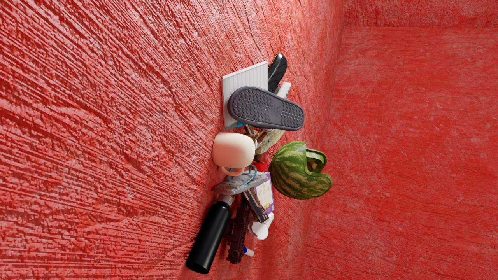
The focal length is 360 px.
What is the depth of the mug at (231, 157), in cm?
97.5
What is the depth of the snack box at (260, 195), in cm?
126.0
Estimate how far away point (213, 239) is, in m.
0.910
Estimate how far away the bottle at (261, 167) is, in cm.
133.5
